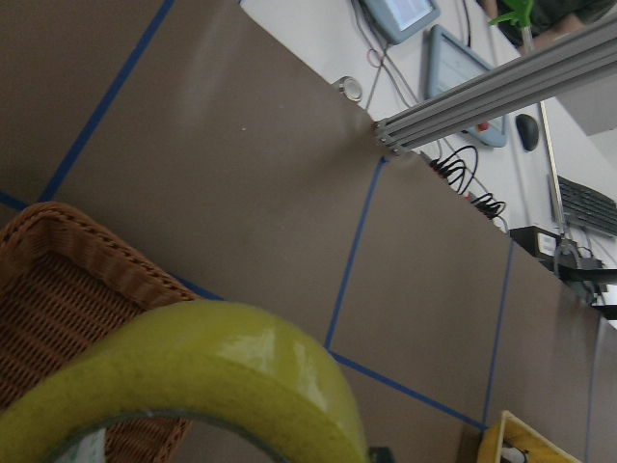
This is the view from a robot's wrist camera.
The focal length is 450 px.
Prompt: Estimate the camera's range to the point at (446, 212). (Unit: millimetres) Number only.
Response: 854

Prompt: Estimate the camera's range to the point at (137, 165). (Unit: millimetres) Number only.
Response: 529

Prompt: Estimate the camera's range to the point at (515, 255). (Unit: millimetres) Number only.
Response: 970

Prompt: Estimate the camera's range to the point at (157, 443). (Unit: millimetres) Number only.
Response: 454

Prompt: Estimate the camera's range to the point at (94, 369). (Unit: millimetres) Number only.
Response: 108

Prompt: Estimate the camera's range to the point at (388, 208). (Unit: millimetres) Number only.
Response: 762

